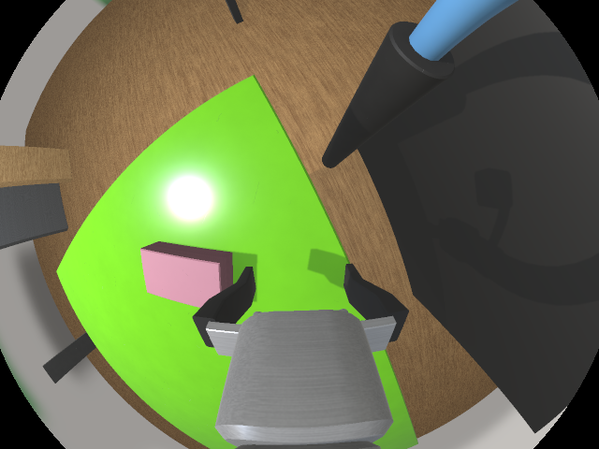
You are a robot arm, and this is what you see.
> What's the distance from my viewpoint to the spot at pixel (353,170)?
1.030 m.
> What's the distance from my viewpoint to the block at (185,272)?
0.160 m.
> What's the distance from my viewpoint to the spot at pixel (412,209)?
0.723 m.
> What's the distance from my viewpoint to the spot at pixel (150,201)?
0.186 m.
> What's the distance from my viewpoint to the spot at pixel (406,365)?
1.250 m.
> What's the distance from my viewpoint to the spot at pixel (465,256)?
0.462 m.
